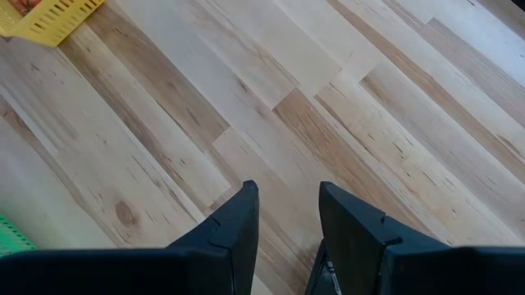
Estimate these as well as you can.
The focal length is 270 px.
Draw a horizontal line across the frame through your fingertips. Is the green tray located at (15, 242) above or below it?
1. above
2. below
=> 2.
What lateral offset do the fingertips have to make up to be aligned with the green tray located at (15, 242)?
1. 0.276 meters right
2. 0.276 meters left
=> 2.
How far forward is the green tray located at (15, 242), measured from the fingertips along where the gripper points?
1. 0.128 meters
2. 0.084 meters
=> 1.
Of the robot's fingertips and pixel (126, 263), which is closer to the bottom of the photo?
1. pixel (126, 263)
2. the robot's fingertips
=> 1.
